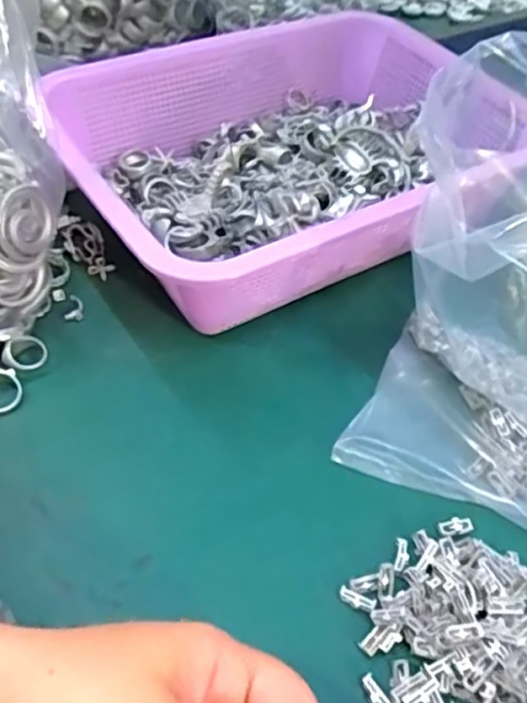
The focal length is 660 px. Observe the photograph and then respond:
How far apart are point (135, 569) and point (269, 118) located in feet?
1.151

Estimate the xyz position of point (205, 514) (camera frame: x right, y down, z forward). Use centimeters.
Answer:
(-2.8, 8.0, 32.9)

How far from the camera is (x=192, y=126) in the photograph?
0.493 metres

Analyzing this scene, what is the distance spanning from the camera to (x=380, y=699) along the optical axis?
0.271 metres

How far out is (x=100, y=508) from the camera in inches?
12.97

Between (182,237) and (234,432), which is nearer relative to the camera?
(234,432)

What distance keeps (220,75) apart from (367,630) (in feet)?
1.265

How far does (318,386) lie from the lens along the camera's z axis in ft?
1.239

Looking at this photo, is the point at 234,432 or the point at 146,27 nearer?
the point at 234,432

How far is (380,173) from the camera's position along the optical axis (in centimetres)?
44.7

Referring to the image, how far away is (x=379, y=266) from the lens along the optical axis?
445mm

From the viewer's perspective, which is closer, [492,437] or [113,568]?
[113,568]

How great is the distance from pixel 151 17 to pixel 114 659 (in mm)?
496

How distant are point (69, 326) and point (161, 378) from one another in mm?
68

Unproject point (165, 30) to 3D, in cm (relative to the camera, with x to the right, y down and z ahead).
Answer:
(-8.3, -27.2, 56.3)

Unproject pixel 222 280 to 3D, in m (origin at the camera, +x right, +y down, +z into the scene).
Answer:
(-0.020, -0.034, 0.321)

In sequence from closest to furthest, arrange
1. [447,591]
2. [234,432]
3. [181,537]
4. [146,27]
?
[447,591], [181,537], [234,432], [146,27]

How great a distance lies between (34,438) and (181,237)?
0.468 ft

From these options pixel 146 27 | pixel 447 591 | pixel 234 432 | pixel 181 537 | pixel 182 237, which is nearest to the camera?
pixel 447 591

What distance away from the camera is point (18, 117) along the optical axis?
1.133 feet

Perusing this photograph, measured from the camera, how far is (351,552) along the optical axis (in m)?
0.313

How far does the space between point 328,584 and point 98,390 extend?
0.536 feet

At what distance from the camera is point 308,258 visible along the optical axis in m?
0.352
